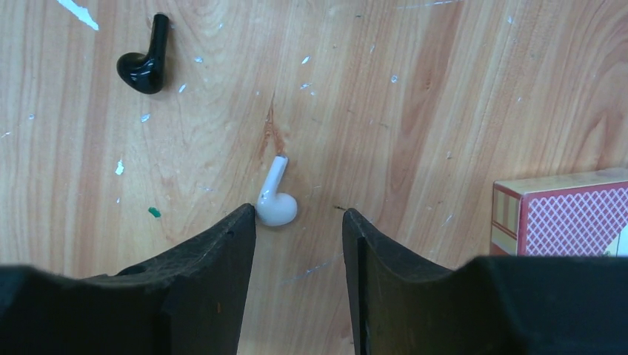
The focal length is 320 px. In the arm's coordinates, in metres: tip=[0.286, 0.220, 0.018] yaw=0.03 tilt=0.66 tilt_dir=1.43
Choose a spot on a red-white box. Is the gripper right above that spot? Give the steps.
Red-white box: at (559, 214)
Spot straight below the gripper: (297, 212)
Error right in the image ≈ 0.115 m
Error up in the image ≈ 0.002 m
Image right, in the arm's axes = (cos(yaw), sin(yaw)) = (cos(0.03), sin(0.03)) = (1.000, 0.030)
Image up, in the arm's axes = (-sin(yaw), cos(yaw)) = (-0.030, 1.000)
Move = error right × image right + error up × image up = 0.115 × (1.000, 0.030) + 0.002 × (-0.030, 1.000) = (0.115, 0.005) m
Target = tip + move = (0.286, 0.220) + (0.115, 0.005) = (0.401, 0.225) m
Distance to move = √(0.115² + 0.005²) = 0.115 m
Lined up (within 0.02 m)? 0.115 ≥ 0.02, so no
